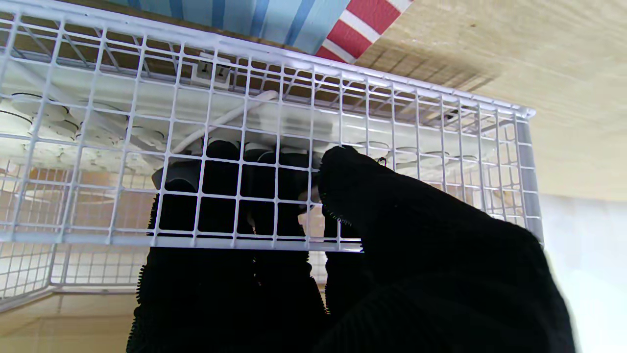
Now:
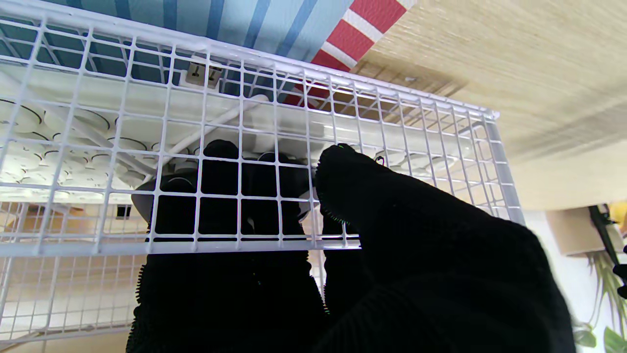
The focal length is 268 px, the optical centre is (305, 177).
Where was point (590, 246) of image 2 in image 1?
out of view
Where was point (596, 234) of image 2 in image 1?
out of view
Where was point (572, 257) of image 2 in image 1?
out of view
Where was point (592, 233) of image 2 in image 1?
out of view
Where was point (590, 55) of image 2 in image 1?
out of view
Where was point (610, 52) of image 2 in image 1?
out of view
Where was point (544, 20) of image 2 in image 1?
out of view
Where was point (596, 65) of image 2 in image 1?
out of view
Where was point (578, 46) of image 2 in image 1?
out of view
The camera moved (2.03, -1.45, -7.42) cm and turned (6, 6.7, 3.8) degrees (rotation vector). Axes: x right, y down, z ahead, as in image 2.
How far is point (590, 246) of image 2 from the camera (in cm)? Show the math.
Same point in image 1: out of view, so can't triangulate
Depth by eye ~ 70.6 cm
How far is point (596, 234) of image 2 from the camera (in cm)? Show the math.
Same point in image 1: out of view, so can't triangulate
Depth by eye ~ 71.1 cm
